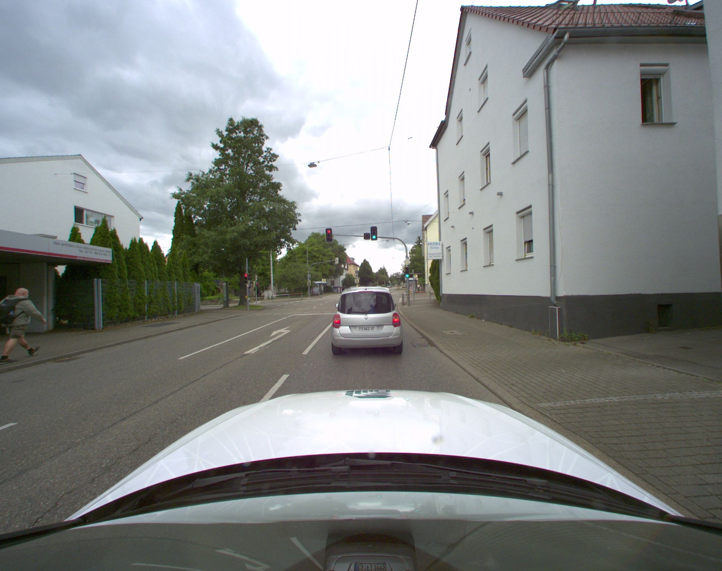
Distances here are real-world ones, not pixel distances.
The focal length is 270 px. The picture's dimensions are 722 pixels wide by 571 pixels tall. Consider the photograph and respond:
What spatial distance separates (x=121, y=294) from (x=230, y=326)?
17.0 ft

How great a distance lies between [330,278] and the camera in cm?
7907

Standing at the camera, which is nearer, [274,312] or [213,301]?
[274,312]

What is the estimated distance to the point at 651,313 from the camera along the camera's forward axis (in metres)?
6.40

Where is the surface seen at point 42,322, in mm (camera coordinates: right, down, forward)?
(-8209, 940, 7176)

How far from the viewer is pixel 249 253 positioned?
26.0 m

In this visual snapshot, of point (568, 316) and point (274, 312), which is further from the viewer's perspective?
point (274, 312)

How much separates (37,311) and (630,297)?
47.8 ft

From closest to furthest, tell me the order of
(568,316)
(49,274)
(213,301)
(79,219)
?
1. (568,316)
2. (49,274)
3. (79,219)
4. (213,301)

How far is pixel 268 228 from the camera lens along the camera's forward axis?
2816 cm

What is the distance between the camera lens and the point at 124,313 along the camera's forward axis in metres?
12.9

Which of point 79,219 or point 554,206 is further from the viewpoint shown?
point 79,219

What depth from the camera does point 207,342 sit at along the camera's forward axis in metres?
8.70

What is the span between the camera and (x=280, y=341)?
26.3ft

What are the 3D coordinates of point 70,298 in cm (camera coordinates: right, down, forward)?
(-1233, 56, 1183)

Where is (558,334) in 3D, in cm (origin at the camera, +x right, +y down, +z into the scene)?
(470, 116, 649)

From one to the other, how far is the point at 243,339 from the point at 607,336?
9971 mm

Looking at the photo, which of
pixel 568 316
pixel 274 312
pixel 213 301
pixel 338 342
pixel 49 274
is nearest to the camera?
pixel 338 342

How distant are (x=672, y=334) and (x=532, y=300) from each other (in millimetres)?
2740

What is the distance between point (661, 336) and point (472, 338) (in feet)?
12.8

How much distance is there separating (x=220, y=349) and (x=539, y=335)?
27.8ft

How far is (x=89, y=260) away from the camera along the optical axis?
35.6 ft

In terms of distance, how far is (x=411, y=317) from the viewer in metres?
12.6
